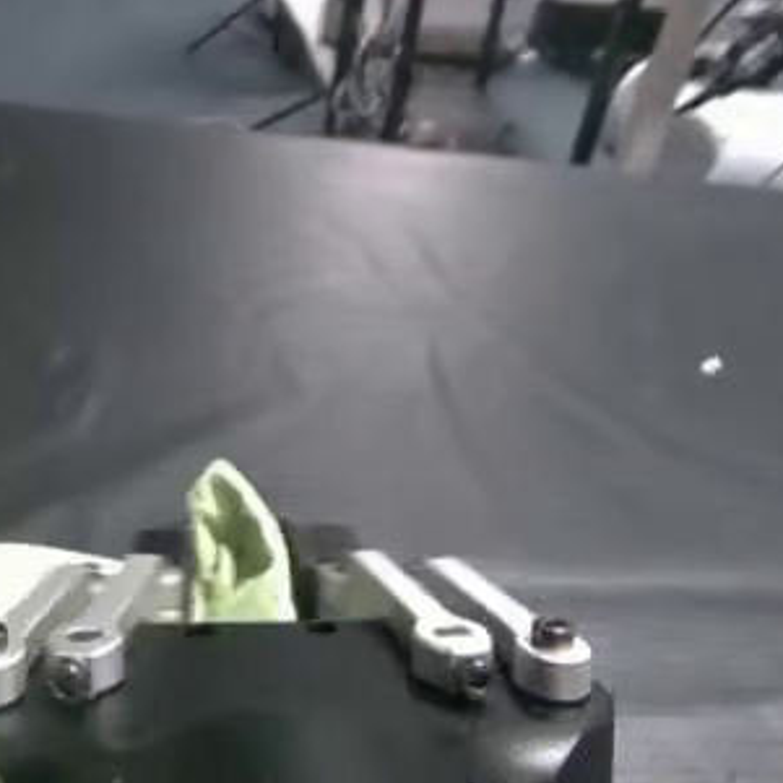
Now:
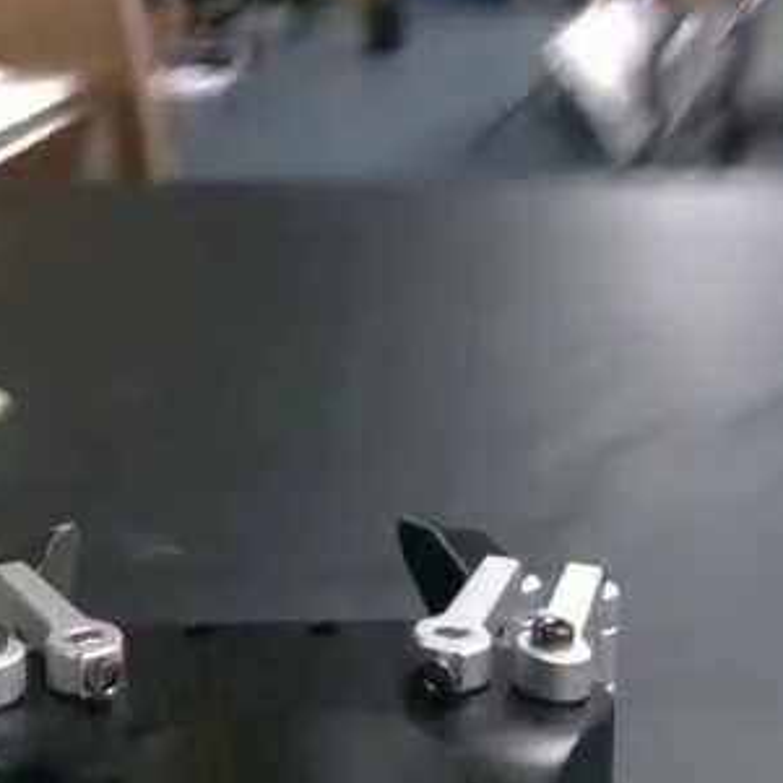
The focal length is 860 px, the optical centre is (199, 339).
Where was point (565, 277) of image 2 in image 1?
[70, 236]
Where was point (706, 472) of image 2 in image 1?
[109, 547]
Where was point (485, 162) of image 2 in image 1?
[194, 70]
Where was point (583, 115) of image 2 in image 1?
[291, 31]
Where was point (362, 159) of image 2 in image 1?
[72, 57]
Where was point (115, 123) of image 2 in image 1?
out of view
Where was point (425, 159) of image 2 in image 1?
[135, 62]
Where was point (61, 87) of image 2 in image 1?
out of view
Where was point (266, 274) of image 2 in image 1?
out of view
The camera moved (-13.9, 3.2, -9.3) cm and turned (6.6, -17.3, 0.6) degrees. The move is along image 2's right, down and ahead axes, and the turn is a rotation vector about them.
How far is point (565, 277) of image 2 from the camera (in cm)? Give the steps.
In image 1: (70, 236)
Lens distortion: small
Without the rotation = (70, 236) rotated by (-6.6, 17.3, -0.6) degrees = (331, 336)
Parallax in x = 331 - 565 = -234 px
Pixels from centre = 331 - 199 = 132 px
Depth = (focal length * move right - pixels from centre * move ahead) / parallax = (860 * (-13.9) - 132 * (-9.3)) / (-234) = (-11954 - (-1227.6)) / (-234) = -10726.4 / (-234) = 45.8 cm
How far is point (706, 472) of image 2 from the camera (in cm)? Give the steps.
In image 1: (109, 547)
Lens distortion: small
Without the rotation = (109, 547) rotated by (-6.6, 17.3, -0.6) degrees = (376, 660)
Parallax in x = 376 - 706 = -330 px
Pixels from centre = 376 - 199 = 177 px
Depth = (focal length * move right - pixels from centre * move ahead) / parallax = (860 * (-13.9) - 177 * (-9.3)) / (-330) = (-11954 - (-1646.1)) / (-330) = -10307.9 / (-330) = 31.2 cm
